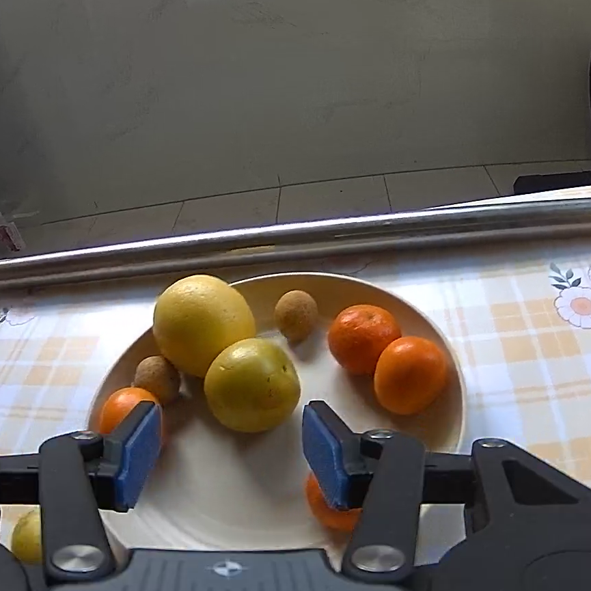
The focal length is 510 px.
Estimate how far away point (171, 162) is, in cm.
144.7
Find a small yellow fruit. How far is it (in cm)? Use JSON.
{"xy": [28, 536], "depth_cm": 19.7}
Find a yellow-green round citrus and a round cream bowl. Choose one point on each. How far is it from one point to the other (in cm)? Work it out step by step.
Yellow-green round citrus: at (252, 386), depth ≈ 23.4 cm
Round cream bowl: at (454, 423), depth ≈ 21.0 cm
Gap across the image ≈ 9.3 cm
Depth gap = 23.4 - 21.0 = 2.4 cm
Straight-line distance = √(gap across the image² + depth gap²) = √(9.3² + 2.4²) = 9.6 cm
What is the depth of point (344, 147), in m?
1.327
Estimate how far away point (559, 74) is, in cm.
104.6
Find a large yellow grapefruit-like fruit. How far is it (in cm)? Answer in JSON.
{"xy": [204, 324], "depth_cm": 27.0}
